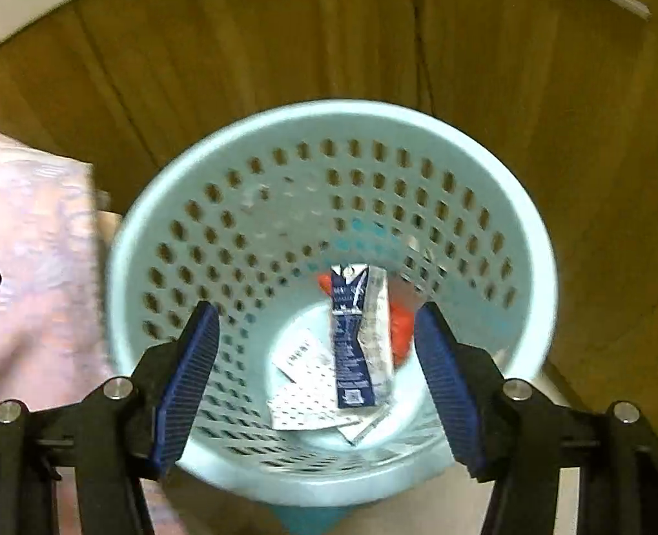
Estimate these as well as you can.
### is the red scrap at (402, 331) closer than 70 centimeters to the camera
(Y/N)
Y

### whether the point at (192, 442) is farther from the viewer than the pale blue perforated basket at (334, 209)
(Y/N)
N

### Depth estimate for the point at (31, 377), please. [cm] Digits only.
14.7

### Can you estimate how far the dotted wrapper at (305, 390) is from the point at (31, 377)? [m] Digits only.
0.277

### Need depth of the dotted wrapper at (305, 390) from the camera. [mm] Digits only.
389

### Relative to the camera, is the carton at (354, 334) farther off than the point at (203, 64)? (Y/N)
N

